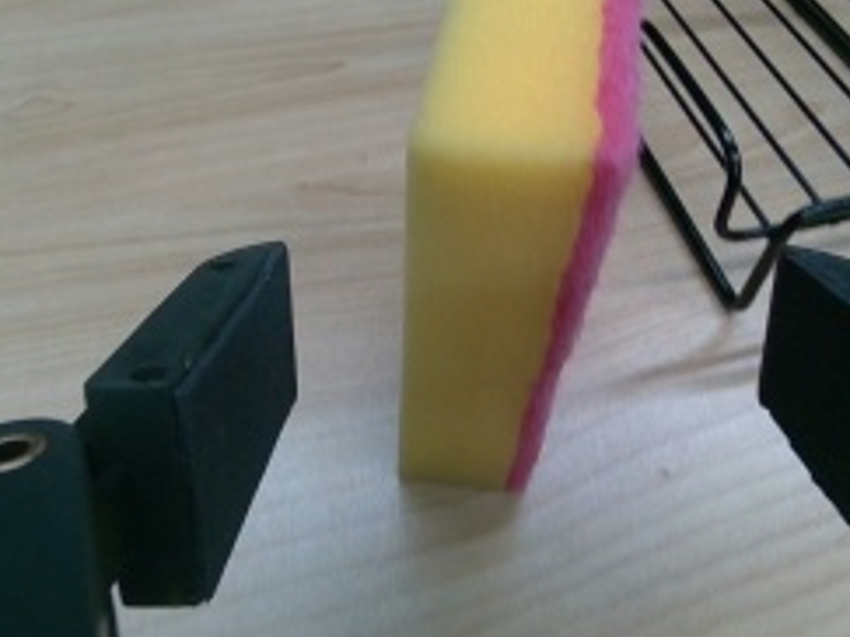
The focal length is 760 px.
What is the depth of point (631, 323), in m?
0.213
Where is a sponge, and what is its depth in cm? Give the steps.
Location: (522, 145)
Edge pixels: (406, 192), (620, 197)
Span in pixels = √((620 - 406)² + (197 - 192)²) = 214 px
True span ≈ 3.0 cm
Distance = focal length · true span / span in pixels = 760 · 3.0 / 214 = 10.7 cm
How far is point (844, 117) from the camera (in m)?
0.276
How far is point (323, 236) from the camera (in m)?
0.226
